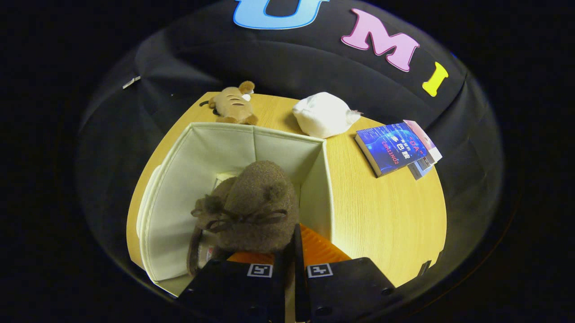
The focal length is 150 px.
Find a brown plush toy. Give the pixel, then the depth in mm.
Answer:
[234,105], 361 mm

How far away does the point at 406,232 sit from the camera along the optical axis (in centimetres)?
29.7

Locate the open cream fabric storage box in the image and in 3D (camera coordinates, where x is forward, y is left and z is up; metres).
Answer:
(179, 179), at (0.170, 0.164, -0.021)

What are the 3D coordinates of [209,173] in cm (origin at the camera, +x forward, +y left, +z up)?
(25.3, 15.9, -1.4)

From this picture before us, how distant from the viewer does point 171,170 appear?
15.0 centimetres

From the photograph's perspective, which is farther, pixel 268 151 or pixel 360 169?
pixel 360 169

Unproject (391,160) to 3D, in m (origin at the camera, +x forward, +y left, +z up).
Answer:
(0.368, -0.296, 0.021)

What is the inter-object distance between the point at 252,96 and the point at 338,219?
21.90 inches

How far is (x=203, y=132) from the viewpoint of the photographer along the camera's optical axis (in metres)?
0.186

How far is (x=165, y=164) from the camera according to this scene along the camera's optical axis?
0.139 meters

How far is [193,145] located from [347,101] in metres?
0.642

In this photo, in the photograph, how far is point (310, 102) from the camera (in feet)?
1.154

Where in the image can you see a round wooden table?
(386, 215)

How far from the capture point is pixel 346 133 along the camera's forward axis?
46.6 centimetres

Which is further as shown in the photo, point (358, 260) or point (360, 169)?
point (360, 169)

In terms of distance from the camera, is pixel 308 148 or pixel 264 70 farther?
pixel 264 70

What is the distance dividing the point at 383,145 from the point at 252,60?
1.942 ft

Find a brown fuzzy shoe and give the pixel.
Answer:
[251, 206]

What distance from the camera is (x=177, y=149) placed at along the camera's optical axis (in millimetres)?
158

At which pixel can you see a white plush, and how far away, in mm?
(323, 114), 334 mm

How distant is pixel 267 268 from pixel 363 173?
391 mm

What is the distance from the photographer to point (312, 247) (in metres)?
0.097
